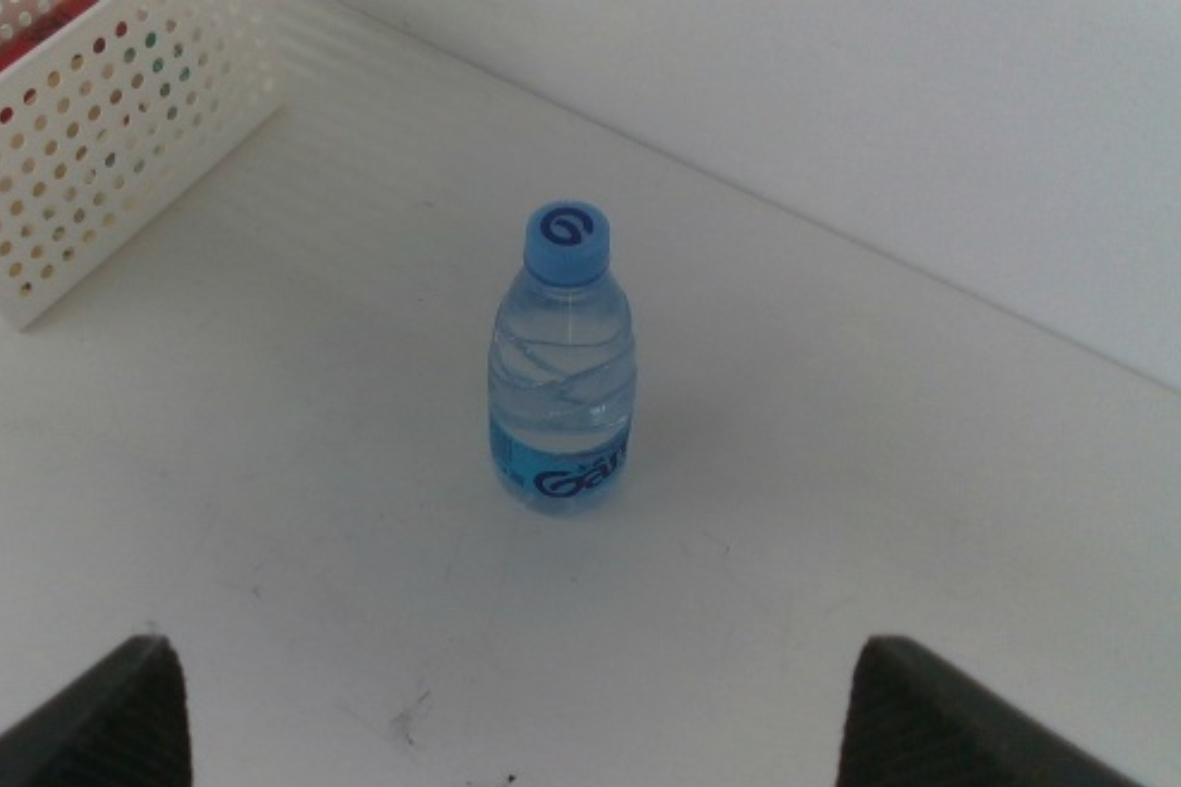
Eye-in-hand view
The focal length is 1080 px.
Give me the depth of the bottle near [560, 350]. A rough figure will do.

426 millimeters

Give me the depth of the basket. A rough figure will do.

539 millimeters

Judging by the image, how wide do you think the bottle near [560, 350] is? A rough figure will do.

60 millimeters

